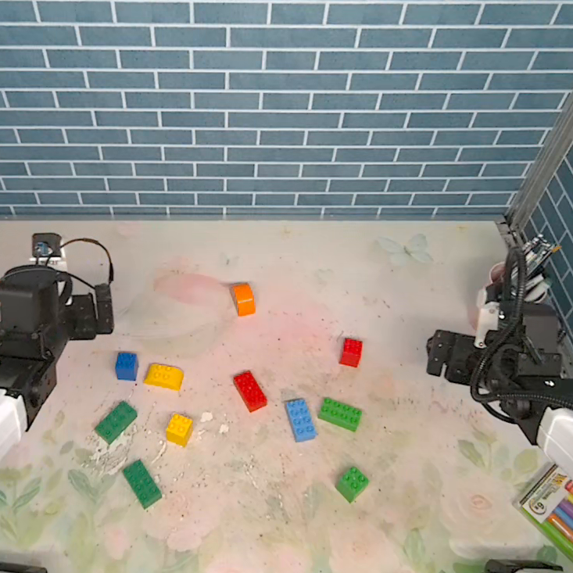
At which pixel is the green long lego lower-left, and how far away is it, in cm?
(137, 475), 87.3 cm
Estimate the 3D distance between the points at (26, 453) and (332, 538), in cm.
48.4
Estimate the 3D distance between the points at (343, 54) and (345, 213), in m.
0.389
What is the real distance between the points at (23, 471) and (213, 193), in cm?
64.7
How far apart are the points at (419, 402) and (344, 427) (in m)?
0.143
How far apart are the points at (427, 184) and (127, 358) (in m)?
0.720
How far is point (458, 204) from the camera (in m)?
1.254
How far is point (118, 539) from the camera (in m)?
0.828
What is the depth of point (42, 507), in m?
0.857
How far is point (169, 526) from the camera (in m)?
0.838
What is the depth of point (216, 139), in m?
1.116
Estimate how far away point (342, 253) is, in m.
1.186
